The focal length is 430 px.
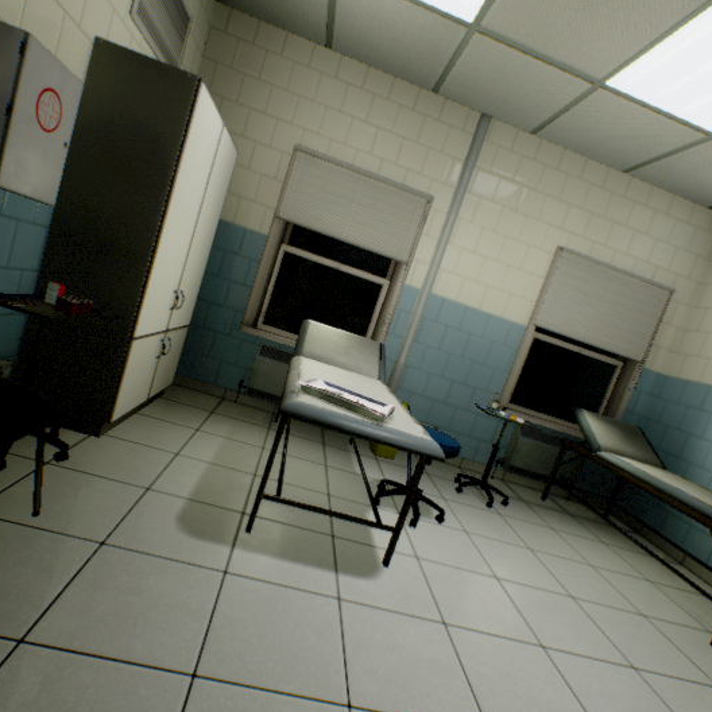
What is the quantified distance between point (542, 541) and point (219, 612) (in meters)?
2.62

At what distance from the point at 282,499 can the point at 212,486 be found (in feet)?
1.86

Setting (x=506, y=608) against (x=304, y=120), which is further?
(x=304, y=120)

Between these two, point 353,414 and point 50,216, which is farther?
point 50,216

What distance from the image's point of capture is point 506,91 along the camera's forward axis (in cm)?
359

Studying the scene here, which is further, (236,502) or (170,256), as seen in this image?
(170,256)

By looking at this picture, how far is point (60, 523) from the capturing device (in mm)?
1739

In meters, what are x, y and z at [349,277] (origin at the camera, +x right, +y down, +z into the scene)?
(-0.06, -0.77, 4.27)

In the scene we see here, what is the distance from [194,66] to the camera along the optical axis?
367cm

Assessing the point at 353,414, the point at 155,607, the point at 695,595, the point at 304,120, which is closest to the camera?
the point at 155,607

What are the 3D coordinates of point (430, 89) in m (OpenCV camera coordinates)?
(0.67, -2.39, 3.93)

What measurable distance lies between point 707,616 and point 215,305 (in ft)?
14.7

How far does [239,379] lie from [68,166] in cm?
226

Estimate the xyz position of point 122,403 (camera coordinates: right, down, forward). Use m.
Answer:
(-1.44, 0.30, 2.64)

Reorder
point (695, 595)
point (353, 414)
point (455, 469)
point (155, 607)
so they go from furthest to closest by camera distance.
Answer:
point (455, 469)
point (695, 595)
point (353, 414)
point (155, 607)

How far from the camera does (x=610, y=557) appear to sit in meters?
3.40

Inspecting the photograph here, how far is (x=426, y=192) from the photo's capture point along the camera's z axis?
4116 millimetres

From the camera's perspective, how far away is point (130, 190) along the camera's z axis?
239cm

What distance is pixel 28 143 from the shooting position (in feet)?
5.92

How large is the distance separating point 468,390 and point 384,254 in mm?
1616

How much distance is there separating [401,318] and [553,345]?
67.0 inches

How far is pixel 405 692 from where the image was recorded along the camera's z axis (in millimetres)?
1485

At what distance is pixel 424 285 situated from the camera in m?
4.18
